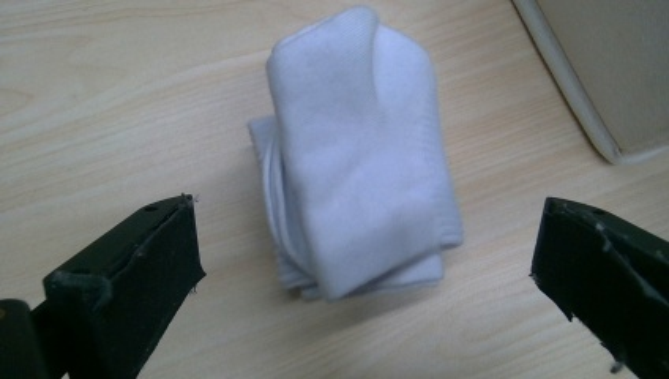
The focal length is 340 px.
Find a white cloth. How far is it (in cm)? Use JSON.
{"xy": [363, 217], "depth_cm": 11.9}
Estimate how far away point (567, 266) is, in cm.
7.9
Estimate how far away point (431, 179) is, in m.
0.13
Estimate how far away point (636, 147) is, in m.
0.16
